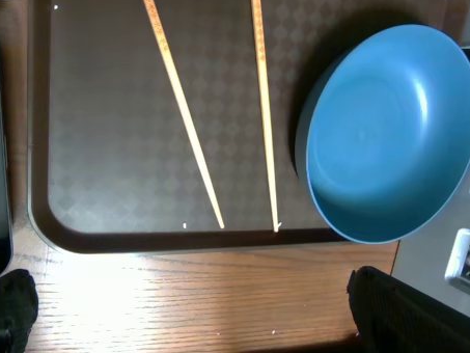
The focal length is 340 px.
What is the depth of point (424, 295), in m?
0.07
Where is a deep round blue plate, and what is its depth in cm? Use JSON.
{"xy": [393, 131], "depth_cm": 35.9}
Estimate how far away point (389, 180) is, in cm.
36.8
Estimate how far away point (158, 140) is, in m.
0.29
